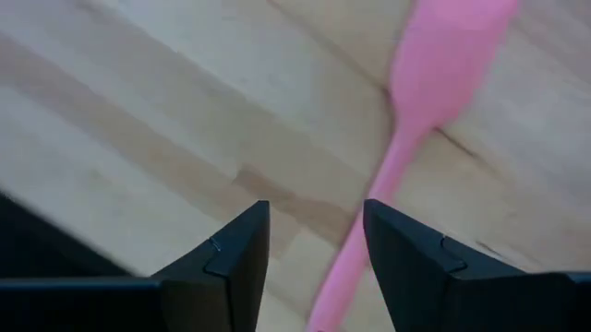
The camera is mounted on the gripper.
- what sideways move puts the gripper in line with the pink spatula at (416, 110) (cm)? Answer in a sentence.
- To be in line with the pink spatula at (416, 110), the fingertips should slide 4.7 centimetres to the right.
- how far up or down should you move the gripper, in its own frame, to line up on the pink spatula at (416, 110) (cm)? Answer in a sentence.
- The up/down offset of the pink spatula at (416, 110) from the tool axis, in the tool frame, is 3.0 centimetres up.
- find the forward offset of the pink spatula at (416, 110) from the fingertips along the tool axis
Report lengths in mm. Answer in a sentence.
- The forward offset of the pink spatula at (416, 110) from the gripper's fingertips along the tool axis is 45 millimetres.
